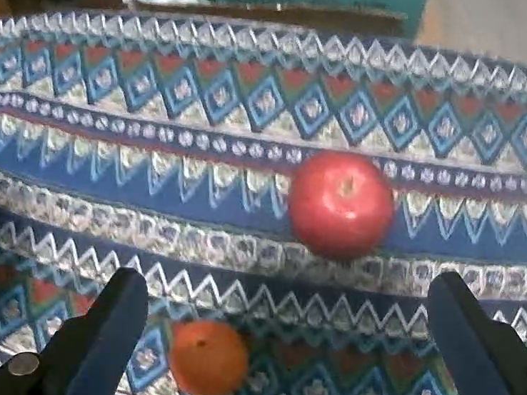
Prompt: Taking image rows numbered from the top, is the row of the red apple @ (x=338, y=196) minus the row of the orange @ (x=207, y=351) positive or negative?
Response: negative

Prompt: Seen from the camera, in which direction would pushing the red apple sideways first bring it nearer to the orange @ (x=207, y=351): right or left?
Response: left

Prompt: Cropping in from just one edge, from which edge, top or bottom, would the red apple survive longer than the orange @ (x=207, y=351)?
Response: bottom

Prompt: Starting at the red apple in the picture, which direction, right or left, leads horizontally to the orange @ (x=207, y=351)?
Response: left

